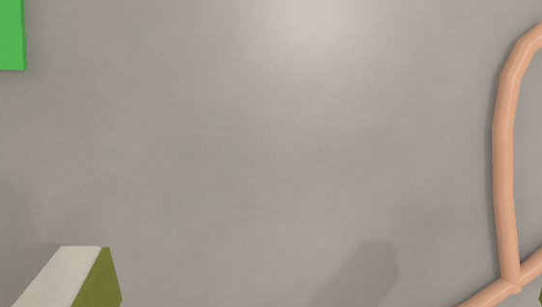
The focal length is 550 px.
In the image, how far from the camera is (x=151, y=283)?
166 mm

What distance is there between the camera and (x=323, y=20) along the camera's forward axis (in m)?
0.156

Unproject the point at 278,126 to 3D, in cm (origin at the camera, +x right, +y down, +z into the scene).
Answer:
(0.2, -0.8, 16.1)

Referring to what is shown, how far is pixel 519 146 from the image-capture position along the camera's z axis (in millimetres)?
170

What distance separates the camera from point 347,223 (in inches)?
6.67

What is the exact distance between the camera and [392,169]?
0.167 m

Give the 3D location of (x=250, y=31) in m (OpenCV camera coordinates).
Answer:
(-0.005, -0.034, 0.154)

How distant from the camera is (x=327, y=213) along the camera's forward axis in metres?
0.168

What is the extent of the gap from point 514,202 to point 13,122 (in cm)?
15.2

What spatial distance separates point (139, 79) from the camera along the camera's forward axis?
0.504ft

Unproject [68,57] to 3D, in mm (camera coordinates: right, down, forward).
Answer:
(-54, -26, 151)

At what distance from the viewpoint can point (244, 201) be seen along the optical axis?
16.4 cm

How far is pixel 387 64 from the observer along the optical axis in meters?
0.160
